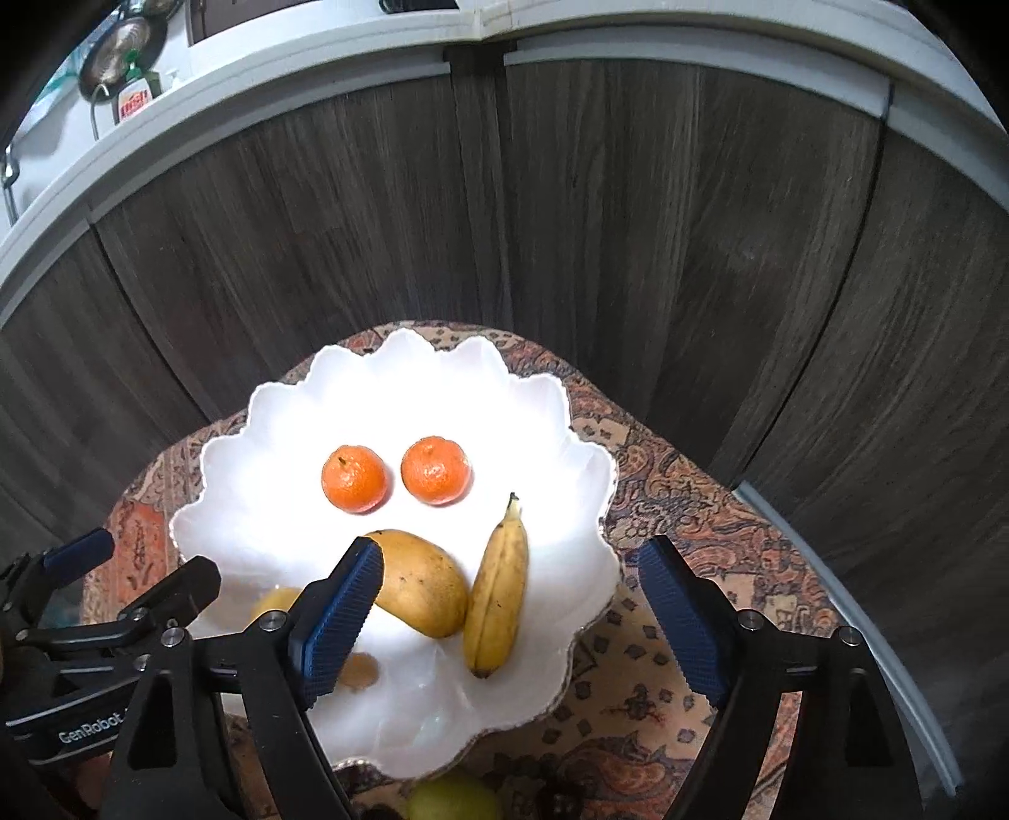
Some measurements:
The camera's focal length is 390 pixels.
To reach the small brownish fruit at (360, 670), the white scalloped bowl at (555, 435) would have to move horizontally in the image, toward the left.
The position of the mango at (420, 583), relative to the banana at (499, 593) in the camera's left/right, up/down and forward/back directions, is 4.2 centimeters left, 0.3 centimeters up and 0.3 centimeters forward.
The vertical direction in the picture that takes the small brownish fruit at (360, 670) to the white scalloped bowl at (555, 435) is up.
